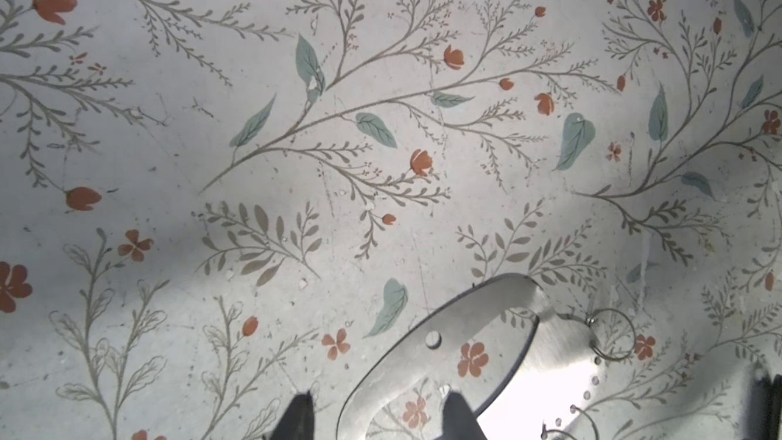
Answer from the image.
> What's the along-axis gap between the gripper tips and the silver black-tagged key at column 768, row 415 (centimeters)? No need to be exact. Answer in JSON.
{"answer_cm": 9}
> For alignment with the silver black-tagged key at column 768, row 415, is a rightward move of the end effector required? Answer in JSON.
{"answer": true}
